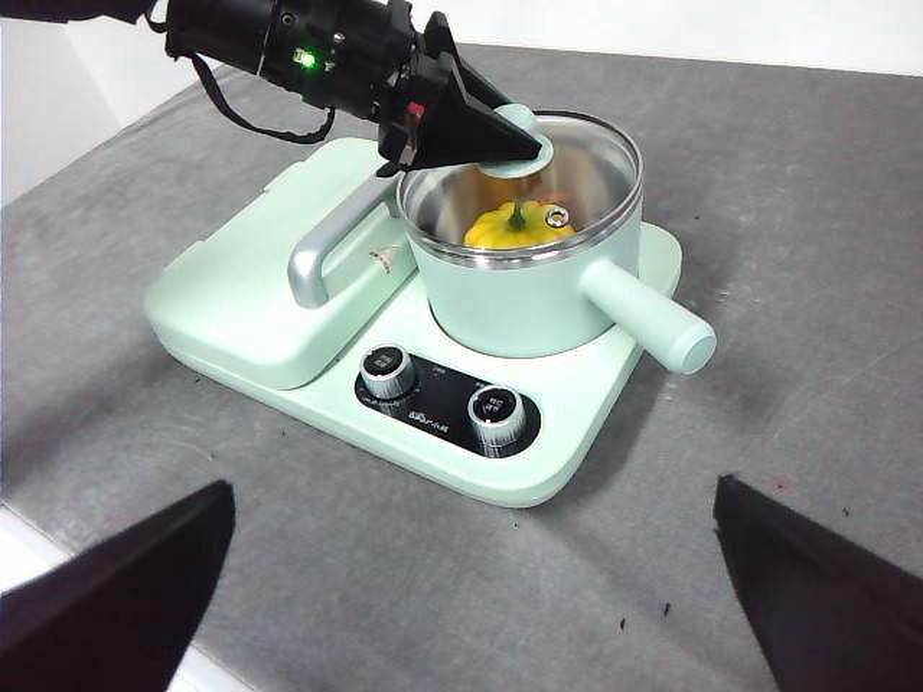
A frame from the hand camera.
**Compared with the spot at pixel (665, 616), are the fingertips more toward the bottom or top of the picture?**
Top

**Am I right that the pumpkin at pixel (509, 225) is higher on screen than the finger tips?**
Yes

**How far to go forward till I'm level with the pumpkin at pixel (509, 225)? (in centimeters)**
33 centimeters

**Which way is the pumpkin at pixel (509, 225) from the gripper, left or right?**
Right

